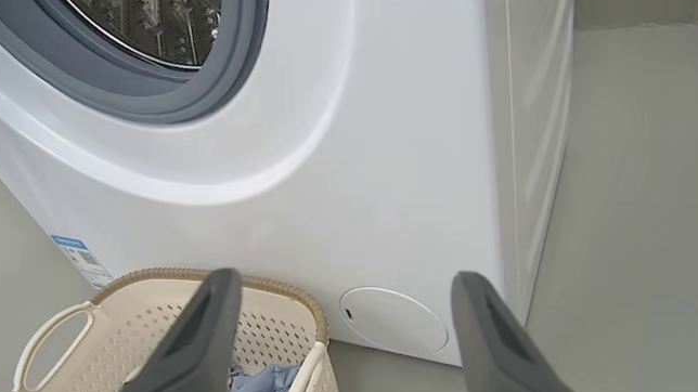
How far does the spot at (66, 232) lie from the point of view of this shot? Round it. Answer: 64 cm
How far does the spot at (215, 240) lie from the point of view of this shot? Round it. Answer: 51 cm
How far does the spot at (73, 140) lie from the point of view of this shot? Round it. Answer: 52 cm
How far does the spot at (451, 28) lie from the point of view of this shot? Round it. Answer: 28 cm
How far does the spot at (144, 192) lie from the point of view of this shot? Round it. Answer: 51 cm
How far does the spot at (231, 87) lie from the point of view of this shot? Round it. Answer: 39 cm
